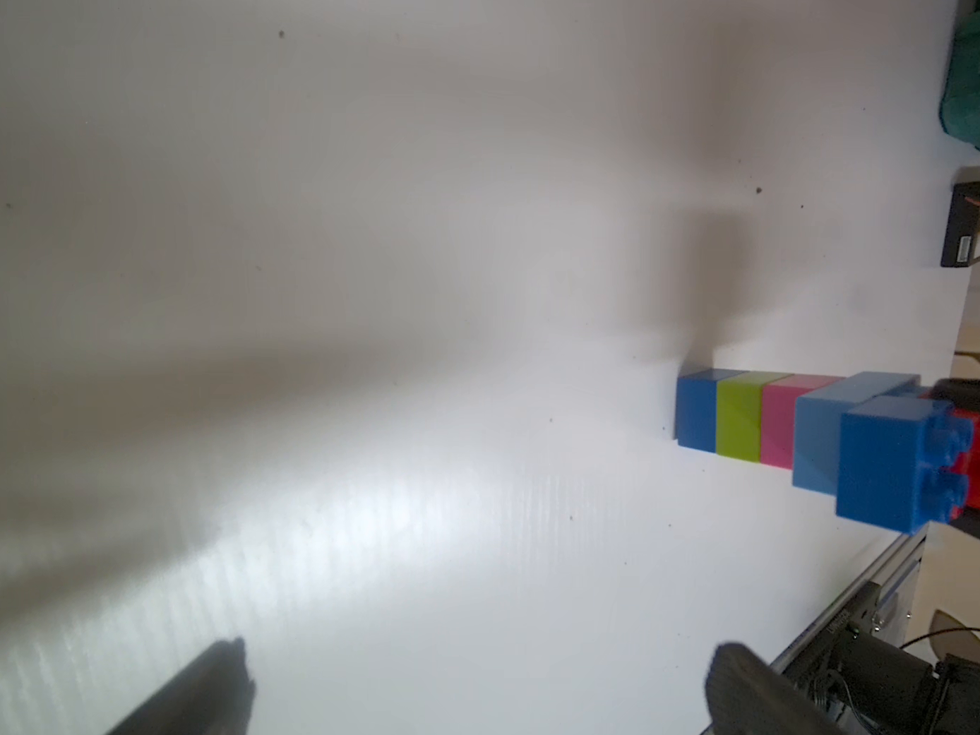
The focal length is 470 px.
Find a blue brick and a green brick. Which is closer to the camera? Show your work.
Blue brick: pixel (822, 405), depth ≈ 16.6 cm
Green brick: pixel (738, 390), depth ≈ 20.0 cm
Compare the depths: 16.6 < 20.0
Answer: blue brick
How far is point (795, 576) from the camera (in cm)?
36.0
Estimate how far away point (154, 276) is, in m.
0.101
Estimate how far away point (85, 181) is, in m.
0.092
